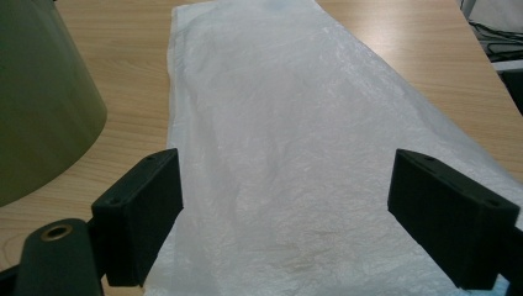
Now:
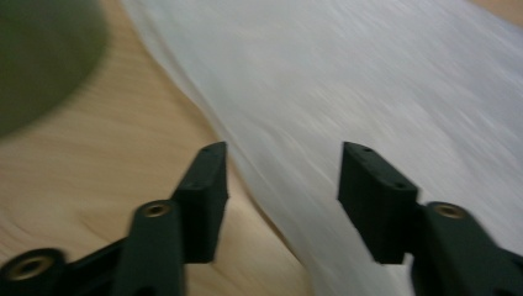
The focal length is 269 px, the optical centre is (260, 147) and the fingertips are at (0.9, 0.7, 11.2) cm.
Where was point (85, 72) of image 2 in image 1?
[83, 148]
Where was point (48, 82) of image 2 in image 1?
[52, 157]
